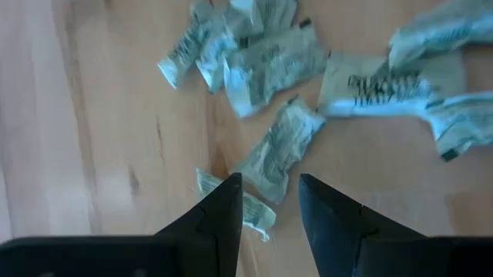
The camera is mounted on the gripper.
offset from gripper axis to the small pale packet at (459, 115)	0.074 m to the right and 0.031 m up.
